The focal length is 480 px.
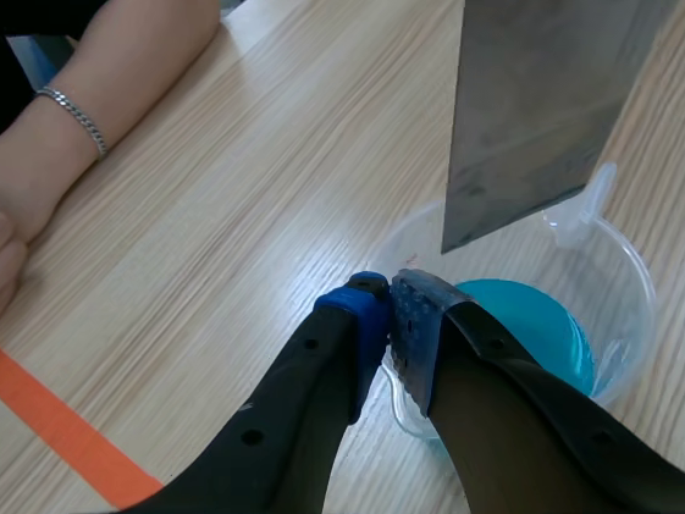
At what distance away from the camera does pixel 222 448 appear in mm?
65

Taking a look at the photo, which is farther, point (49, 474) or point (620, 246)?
point (49, 474)

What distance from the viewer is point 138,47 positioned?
1.344ft

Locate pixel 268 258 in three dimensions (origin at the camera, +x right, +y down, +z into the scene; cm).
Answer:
(-4.6, 0.1, 30.1)

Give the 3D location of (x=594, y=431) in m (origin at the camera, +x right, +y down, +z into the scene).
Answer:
(0.036, 0.025, 0.067)

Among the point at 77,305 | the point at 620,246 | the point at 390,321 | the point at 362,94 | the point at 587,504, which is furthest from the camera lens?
the point at 362,94

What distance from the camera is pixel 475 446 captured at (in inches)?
3.54

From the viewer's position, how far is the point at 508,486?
79mm

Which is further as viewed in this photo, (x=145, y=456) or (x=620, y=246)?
(x=145, y=456)

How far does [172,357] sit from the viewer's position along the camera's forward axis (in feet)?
0.888

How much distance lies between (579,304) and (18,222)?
362 mm

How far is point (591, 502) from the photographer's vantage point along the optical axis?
5.9 centimetres

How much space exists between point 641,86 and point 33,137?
433mm

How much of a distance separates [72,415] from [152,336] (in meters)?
0.058

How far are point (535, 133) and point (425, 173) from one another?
0.722ft

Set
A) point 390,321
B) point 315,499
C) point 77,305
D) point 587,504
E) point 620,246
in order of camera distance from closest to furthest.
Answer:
point 587,504 → point 315,499 → point 390,321 → point 620,246 → point 77,305

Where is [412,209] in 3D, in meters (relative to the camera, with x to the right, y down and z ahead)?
(0.043, -0.030, 0.300)

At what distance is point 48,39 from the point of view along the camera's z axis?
45.2 centimetres

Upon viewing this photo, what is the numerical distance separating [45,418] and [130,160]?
0.212m

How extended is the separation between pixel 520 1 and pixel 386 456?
191 mm

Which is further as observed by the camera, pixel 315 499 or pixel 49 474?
pixel 49 474

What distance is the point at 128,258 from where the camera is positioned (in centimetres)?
32.6

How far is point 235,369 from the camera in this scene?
25.8 centimetres
